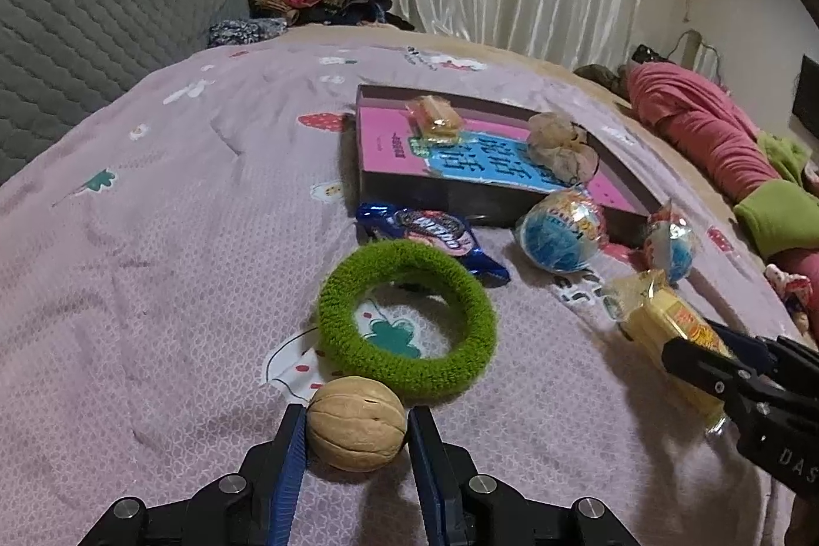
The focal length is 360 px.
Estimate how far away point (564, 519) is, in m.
0.07
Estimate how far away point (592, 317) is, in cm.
18.5
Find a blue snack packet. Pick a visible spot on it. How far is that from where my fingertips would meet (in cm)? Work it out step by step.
Where the fingertips would meet: at (361, 415), depth ≈ 13.1 cm
Blue snack packet: at (447, 232), depth ≈ 20.0 cm
Ahead = object depth - fingertip depth = 20.0 - 13.1 = 6.9 cm
Right of the fingertips ≈ 4.9 cm
Down from the fingertips ≈ -8.5 cm
Distance = √(ahead² + right² + down²) = √(6.9² + 4.9² + (-8.5)²) = 12.0 cm
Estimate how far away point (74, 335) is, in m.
0.14
